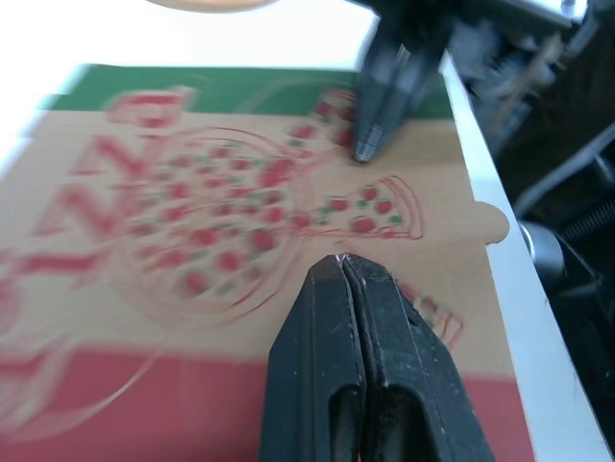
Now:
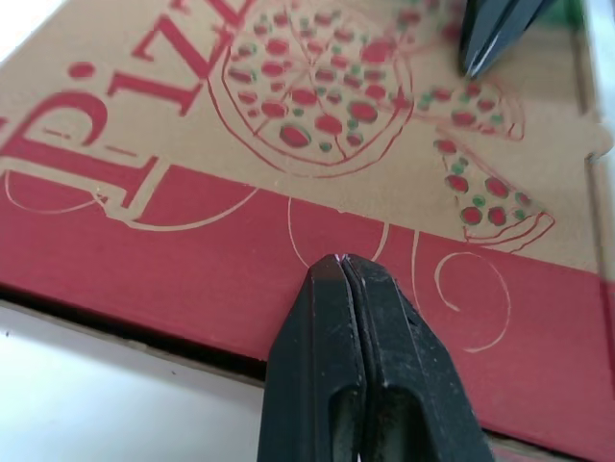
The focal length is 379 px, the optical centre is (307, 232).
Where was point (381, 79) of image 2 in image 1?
[280, 200]
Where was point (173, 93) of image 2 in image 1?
[71, 264]
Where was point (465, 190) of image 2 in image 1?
hidden
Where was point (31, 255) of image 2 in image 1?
out of view
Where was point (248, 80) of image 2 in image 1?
[147, 232]
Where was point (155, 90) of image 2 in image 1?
[53, 266]
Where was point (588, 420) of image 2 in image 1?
out of view
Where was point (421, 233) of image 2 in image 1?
hidden
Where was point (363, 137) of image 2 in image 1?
[263, 267]
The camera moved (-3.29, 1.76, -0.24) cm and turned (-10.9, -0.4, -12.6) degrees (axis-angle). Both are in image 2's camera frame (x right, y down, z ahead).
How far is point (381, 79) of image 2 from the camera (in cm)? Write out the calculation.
In image 1: (280, 200)
Lens distortion: small
Without the rotation = (280, 200) rotated by (10.9, 0.4, 12.6) degrees = (298, 121)
Disparity in x = 298 - 381 = -83 px
Pixels from centre = 298 - 307 = -9 px
Depth = (focal length · move right - pixels from centre · move ahead) / disparity = (379 · (-3.29) - (-9) · (-0.24)) / (-83) = (-1246.91 - 2.16) / (-83) = -1249.07 / (-83) = 15.0 cm
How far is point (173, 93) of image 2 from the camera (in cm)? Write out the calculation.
In image 1: (71, 264)
Lens distortion: small
Without the rotation = (71, 264) rotated by (10.9, 0.4, 12.6) degrees = (78, 140)
Disparity in x = 78 - 173 = -95 px
Pixels from centre = 78 - 307 = -229 px
Depth = (focal length · move right - pixels from centre · move ahead) / disparity = (379 · (-3.29) - (-229) · (-0.24)) / (-95) = (-1246.91 - 54.96) / (-95) = -1301.87 / (-95) = 13.7 cm
